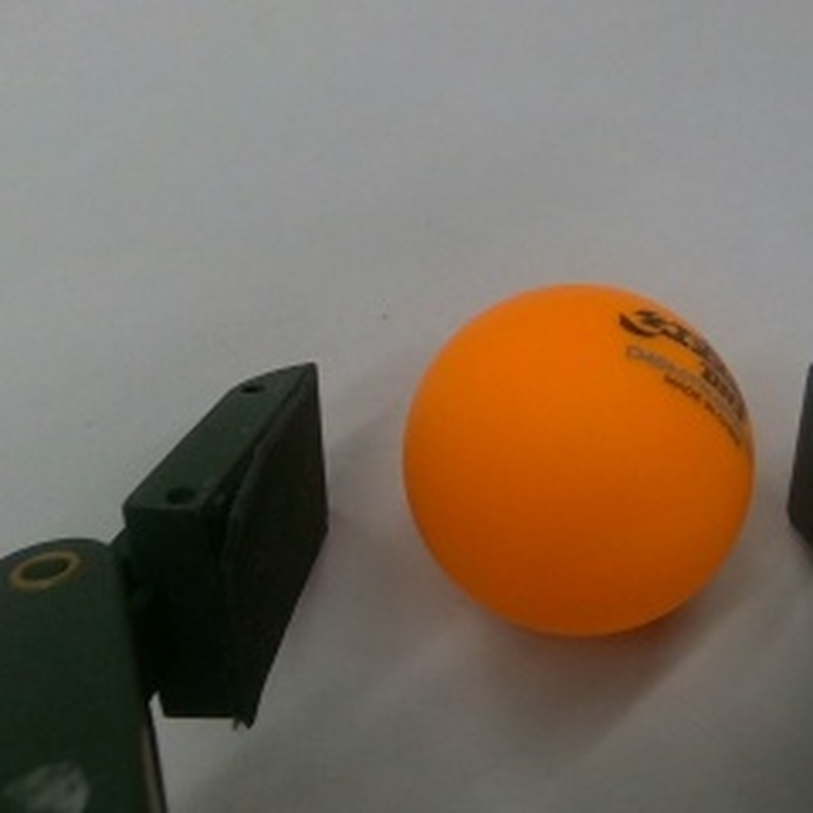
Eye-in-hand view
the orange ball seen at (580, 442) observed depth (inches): 3
